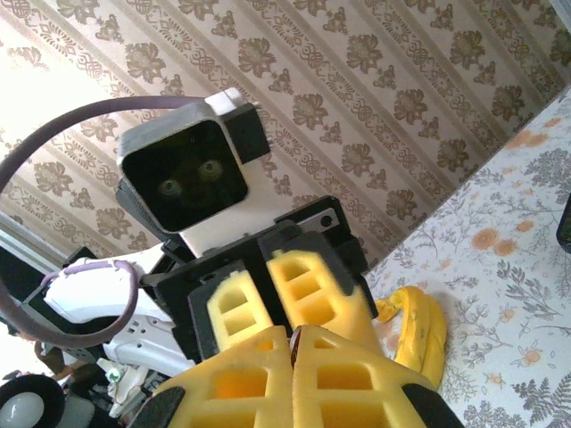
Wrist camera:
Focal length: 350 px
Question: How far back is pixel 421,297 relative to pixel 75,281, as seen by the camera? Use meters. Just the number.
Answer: 0.079

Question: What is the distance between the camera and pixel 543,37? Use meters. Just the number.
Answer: 0.649

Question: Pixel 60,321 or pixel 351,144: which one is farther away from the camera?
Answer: pixel 351,144

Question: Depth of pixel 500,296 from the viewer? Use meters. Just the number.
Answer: 0.430

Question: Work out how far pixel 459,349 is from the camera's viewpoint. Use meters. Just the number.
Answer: 0.425

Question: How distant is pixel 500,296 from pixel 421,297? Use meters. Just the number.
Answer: 0.093

